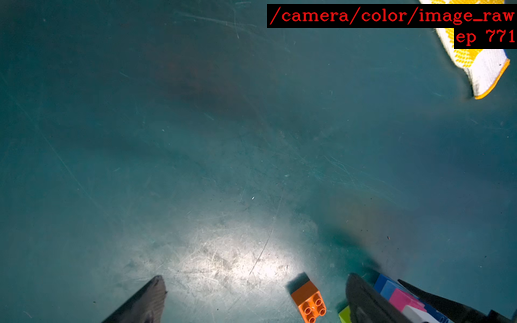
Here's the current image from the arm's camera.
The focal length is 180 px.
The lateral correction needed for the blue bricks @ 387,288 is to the right.
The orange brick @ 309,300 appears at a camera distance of 22 cm.
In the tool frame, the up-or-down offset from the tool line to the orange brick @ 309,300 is 14 cm down.
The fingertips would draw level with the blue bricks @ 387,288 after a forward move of 10 cm.
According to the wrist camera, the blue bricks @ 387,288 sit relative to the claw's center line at 17 cm down.
